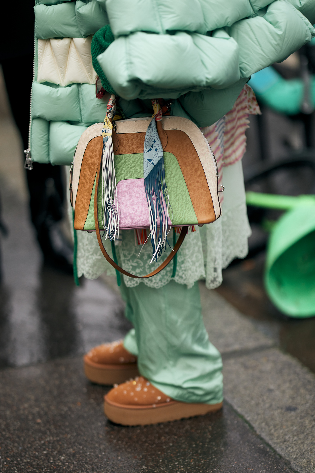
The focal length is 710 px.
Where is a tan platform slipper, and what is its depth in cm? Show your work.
Location: (148, 404)
Opposite edges: (105, 400), (218, 410)
Size in pixels = √((218 − 105)² + (410 − 400)²) = 113 px
Physical size ≈ 27.7 cm
Depth = focal length × physical size ÷ size in pixels = 710 × 27.7 ÷ 113 = 174.0 cm
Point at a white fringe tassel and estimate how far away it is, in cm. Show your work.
Location: (109, 194)
Opposite edges: (109, 137), (112, 239)
Size in pixels = √((112 − 109)² + (239 − 137)²) = 102 px
Physical size ≈ 20.6 cm
Depth = focal length × physical size ÷ size in pixels = 710 × 20.6 ÷ 102 = 143.4 cm
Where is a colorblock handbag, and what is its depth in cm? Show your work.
Location: (143, 179)
Opposite edges: (70, 179), (217, 179)
Size in pixels = 217 − 70 = 147 px
Physical size ≈ 29.9 cm
Depth = focal length × physical size ÷ size in pixels = 710 × 29.9 ÷ 147 = 144.4 cm
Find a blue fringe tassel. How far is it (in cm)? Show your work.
Location: (157, 202)
Opposite edges: (158, 257), (159, 160)
Size in pixels = √((159 − 158)² + (257 − 160)²) = 97 px
Physical size ≈ 19.6 cm
Depth = focal length × physical size ÷ size in pixels = 710 × 19.6 ÷ 97 = 143.5 cm
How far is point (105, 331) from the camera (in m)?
2.260
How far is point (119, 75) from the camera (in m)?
1.275
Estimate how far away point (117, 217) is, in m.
1.435
